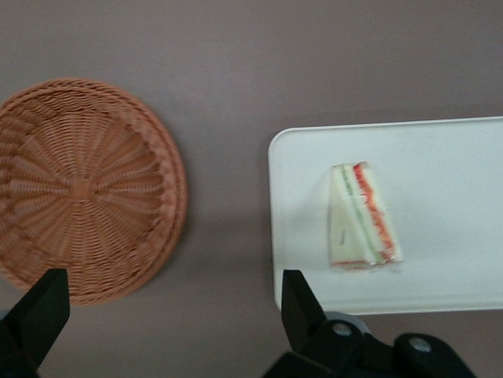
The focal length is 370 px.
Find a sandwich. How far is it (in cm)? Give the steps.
Location: (361, 227)
Opposite edges: (328, 219), (386, 213)
Size in pixels = √((386 - 328)² + (219 - 213)²) = 58 px
Real size ≈ 8.2 cm
Distance from the camera = focal length · real size / size in pixels = 370 · 8.2 / 58 = 52.3 cm
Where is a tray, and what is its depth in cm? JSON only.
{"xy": [456, 162], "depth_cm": 50.2}
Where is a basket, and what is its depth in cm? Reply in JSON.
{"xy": [77, 196], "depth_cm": 51.2}
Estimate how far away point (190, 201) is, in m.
0.515
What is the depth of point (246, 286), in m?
0.517
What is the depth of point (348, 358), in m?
0.091
